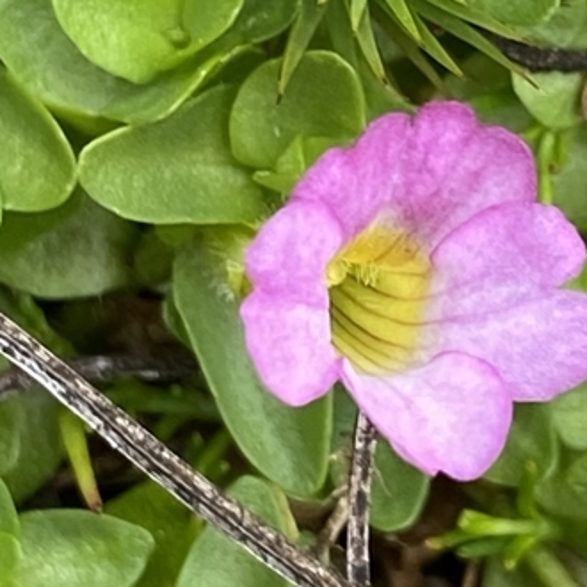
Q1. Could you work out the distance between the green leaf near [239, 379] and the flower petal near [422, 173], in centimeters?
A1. 1.5 cm

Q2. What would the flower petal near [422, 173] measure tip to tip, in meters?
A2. 0.012 m

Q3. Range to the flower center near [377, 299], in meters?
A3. 0.132 m

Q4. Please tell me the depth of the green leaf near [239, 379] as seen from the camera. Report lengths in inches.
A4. 5.0 in

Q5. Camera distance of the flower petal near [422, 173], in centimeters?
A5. 12.5 cm

